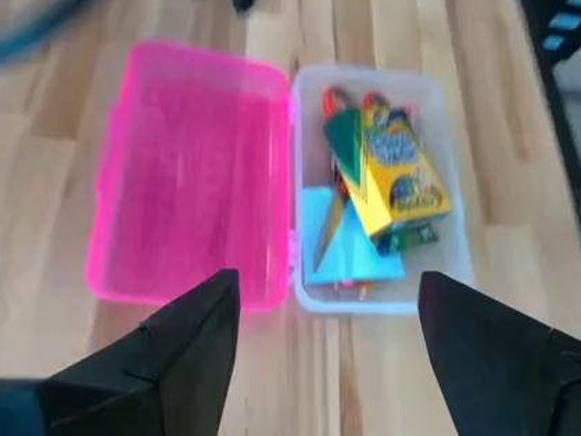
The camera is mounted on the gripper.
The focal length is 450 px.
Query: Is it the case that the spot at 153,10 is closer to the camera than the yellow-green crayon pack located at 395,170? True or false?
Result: False.
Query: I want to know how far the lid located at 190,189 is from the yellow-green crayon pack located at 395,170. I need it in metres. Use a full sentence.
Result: The distance separating the lid located at 190,189 and the yellow-green crayon pack located at 395,170 is roughly 0.168 metres.
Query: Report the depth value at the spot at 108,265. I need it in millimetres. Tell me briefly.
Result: The spot at 108,265 sits 341 millimetres from the camera.
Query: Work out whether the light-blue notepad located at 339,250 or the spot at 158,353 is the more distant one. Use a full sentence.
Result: Looking at the light-blue notepad located at 339,250 and the spot at 158,353, the one further back is the light-blue notepad located at 339,250.
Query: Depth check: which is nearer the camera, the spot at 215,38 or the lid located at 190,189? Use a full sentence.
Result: For the spot at 215,38 versus the lid located at 190,189, closer to the camera is the lid located at 190,189.
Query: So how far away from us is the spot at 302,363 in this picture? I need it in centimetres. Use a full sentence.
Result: The spot at 302,363 has a depth from the camera of 33.0 centimetres.
